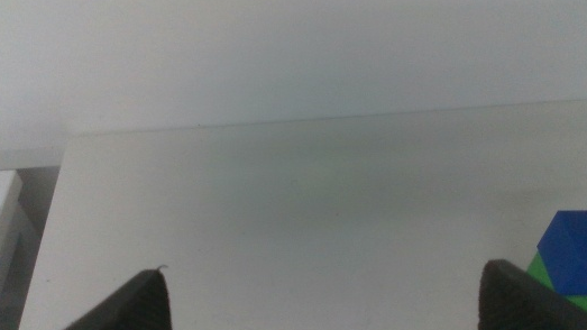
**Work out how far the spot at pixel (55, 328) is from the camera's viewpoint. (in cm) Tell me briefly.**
The spot at pixel (55, 328) sits 50.7 centimetres from the camera.

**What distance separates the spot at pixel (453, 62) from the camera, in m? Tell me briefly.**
The estimated depth of the spot at pixel (453, 62) from the camera is 0.671 metres.

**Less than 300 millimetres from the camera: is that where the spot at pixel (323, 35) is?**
no

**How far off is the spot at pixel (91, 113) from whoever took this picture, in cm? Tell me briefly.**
Seen from the camera, the spot at pixel (91, 113) lies at a depth of 67.0 centimetres.

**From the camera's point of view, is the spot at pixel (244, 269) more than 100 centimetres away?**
no

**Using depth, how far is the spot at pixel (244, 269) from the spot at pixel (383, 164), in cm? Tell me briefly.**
distance from the spot at pixel (244, 269) to the spot at pixel (383, 164) is roughly 23.3 centimetres

